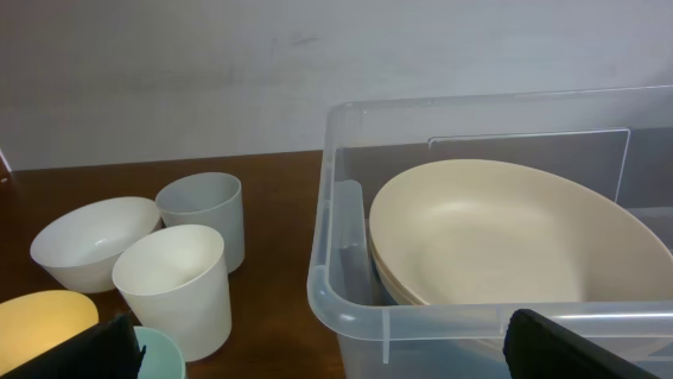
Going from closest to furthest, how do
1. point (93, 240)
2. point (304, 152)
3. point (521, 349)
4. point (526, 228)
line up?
point (521, 349) → point (526, 228) → point (93, 240) → point (304, 152)

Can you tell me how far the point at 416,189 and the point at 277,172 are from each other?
11.06 inches

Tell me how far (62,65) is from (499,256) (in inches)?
25.70

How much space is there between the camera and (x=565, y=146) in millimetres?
376

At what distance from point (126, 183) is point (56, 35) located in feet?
0.776

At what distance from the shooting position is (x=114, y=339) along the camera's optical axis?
83 mm

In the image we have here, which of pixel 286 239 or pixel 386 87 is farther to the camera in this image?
pixel 386 87

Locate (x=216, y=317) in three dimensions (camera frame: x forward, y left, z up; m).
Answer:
(0.286, 0.090, -0.097)

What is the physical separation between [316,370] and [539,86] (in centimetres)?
53.2

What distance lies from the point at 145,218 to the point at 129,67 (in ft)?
0.915

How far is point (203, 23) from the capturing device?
1.787 ft

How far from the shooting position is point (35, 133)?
0.622 meters

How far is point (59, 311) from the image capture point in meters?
0.295

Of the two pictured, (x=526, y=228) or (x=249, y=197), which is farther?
(x=249, y=197)

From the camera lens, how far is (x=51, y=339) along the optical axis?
0.974 feet

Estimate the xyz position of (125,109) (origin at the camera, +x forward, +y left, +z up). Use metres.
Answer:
(0.604, 0.336, 0.126)

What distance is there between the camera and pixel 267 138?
0.627 meters

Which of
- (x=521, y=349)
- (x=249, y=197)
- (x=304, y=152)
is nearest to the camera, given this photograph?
(x=521, y=349)

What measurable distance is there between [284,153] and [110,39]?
0.994 feet

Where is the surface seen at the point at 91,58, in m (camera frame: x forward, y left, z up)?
(0.568, 0.367, 0.196)

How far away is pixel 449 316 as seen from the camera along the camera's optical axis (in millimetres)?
113

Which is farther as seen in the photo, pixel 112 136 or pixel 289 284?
pixel 112 136

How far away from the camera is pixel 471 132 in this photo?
36.5 centimetres
